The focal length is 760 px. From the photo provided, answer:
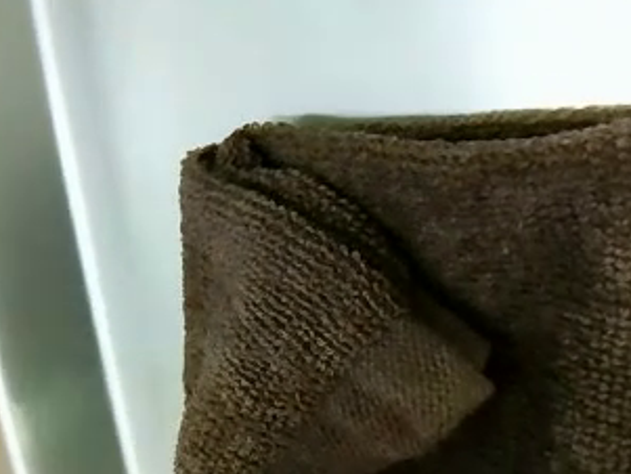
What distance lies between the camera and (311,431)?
0.11 metres

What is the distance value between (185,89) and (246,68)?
0.60 inches

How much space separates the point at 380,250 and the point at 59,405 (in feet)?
0.33

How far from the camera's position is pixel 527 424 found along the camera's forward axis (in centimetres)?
10.9

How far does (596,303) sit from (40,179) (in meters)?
0.12

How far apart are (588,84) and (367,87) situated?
0.04m

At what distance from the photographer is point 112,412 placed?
181 mm

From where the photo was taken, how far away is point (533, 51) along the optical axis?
0.11 metres

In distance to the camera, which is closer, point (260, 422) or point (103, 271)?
point (260, 422)

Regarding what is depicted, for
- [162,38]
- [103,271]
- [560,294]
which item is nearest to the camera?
[560,294]

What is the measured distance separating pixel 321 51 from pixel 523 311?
0.185 ft

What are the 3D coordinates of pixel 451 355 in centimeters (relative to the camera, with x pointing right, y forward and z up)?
(2.0, 10.7, -1.7)

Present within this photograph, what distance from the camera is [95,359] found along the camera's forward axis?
6.98 inches

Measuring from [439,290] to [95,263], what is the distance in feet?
0.30

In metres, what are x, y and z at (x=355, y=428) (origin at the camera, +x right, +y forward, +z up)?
(0.006, 0.111, -0.028)

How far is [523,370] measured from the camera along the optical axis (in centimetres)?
10.9

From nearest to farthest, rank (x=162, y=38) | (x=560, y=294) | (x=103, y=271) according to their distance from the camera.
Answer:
(x=560, y=294) → (x=162, y=38) → (x=103, y=271)

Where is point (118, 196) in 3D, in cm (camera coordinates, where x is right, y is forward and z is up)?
(-4.3, 16.4, 0.9)

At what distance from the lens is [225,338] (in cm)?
11.6

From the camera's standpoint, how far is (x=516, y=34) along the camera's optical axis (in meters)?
0.11

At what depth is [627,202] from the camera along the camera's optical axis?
9.7cm

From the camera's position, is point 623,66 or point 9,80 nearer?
point 623,66

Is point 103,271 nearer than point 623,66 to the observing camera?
No
